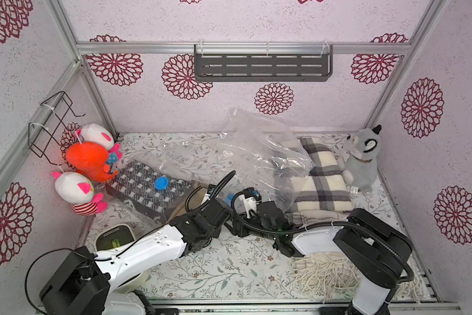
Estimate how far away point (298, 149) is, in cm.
97.6
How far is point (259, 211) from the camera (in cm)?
72.6
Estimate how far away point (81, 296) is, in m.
0.414
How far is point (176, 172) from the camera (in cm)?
108.9
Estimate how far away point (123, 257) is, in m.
0.474
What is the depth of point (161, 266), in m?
0.859
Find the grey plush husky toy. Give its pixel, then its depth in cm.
(355, 168), 98.7 cm
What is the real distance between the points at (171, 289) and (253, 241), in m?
0.303
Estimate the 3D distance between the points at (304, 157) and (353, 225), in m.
0.378
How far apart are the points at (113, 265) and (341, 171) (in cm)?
88.8
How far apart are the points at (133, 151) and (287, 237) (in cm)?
77.7
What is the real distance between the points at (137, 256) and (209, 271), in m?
0.417
